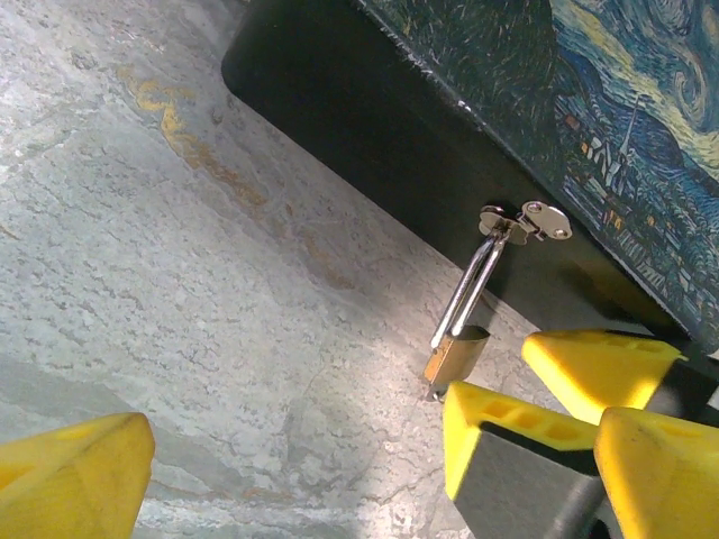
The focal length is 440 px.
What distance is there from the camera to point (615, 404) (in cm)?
18.7

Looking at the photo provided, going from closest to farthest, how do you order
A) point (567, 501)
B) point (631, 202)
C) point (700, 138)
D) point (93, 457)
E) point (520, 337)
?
1. point (93, 457)
2. point (567, 501)
3. point (631, 202)
4. point (700, 138)
5. point (520, 337)

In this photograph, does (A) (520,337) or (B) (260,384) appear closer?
(B) (260,384)

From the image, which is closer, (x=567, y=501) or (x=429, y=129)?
(x=567, y=501)

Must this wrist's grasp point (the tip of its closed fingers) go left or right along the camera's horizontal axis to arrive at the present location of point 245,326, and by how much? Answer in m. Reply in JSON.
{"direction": "left", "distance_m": 0.050}

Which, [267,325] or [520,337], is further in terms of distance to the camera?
[520,337]

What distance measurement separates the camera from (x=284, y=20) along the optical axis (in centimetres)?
13.0

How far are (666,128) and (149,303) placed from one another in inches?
8.72

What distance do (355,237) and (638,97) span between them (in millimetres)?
131

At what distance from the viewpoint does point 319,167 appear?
0.651 ft

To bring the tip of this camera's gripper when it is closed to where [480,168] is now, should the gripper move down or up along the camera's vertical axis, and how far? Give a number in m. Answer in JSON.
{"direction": "up", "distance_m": 0.070}

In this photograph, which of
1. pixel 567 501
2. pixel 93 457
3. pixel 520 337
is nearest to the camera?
pixel 93 457

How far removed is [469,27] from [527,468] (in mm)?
130

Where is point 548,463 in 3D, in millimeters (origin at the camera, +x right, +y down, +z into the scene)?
(50, 53, 120)

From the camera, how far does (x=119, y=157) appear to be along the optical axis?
6.28 inches

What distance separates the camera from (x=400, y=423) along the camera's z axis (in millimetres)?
212

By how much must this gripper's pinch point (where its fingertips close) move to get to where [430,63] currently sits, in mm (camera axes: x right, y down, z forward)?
(17, -93, 30)

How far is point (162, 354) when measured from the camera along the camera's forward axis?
163 mm

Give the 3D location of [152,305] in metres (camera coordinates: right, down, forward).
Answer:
(-0.079, 0.013, 0.162)

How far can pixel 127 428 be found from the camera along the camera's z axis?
0.279 feet

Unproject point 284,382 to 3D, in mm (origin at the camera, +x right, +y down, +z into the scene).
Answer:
(-34, 47, 185)

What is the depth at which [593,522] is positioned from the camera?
0.401 ft

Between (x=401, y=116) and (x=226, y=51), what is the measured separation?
88mm

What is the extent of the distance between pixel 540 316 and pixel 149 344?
0.640 feet

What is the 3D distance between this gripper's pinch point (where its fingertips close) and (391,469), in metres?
0.131

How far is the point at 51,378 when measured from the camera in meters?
0.146

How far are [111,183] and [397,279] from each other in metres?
0.127
